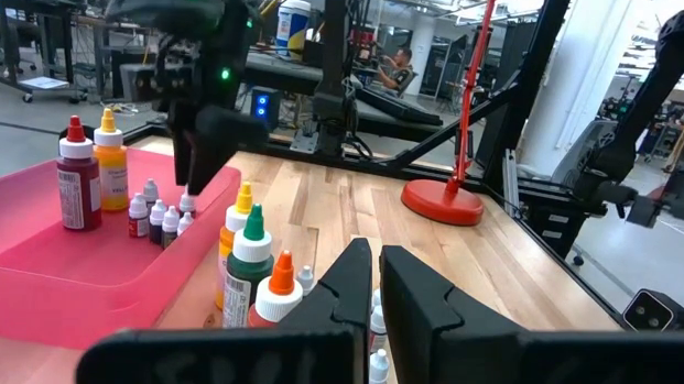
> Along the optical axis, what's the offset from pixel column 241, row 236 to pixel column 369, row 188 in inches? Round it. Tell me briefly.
That's about 16 inches.
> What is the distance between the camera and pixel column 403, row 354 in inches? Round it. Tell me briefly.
About 3 inches.
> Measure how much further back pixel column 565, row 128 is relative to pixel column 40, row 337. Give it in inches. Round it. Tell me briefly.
About 124 inches further away.
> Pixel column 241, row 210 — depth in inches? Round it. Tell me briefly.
It's about 12 inches away.
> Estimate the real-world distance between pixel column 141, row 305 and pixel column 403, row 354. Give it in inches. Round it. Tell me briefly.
Roughly 10 inches.
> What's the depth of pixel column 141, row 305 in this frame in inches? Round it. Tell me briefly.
It's roughly 11 inches from the lens.
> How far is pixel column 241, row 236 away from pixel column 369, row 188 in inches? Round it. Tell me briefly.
Close to 16 inches.
